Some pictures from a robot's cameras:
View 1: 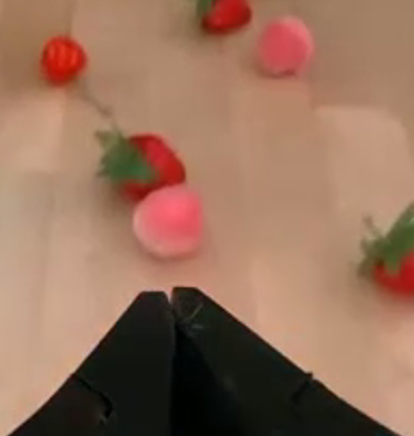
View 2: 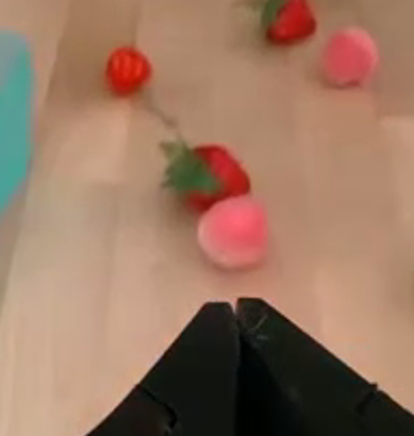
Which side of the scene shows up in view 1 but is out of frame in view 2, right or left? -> right
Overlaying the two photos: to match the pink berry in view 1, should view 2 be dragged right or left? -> left
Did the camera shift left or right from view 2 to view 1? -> right
